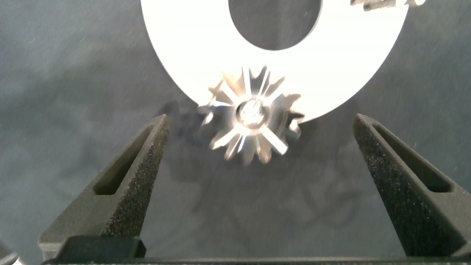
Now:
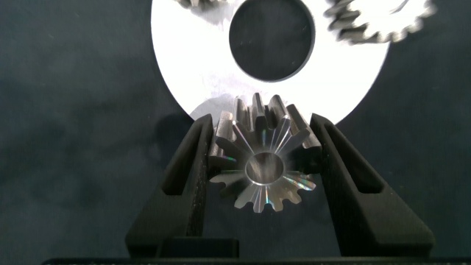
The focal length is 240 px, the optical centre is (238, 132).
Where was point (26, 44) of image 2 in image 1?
out of view
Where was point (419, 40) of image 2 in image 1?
out of view
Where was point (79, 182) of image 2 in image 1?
[71, 155]
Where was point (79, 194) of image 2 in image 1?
[72, 167]
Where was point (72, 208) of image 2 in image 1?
[66, 183]
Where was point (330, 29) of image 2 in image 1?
out of view
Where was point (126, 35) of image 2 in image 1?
out of view
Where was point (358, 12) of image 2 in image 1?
out of view
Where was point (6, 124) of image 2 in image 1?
out of view
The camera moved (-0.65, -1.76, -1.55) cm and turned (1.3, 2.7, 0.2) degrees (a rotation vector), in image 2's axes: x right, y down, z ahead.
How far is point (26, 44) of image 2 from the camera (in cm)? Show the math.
Match in image 1: out of view, so can't triangulate
Depth ≈ 14.3 cm
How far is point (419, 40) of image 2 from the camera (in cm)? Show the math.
Match in image 1: out of view, so can't triangulate
Depth ≈ 14.6 cm
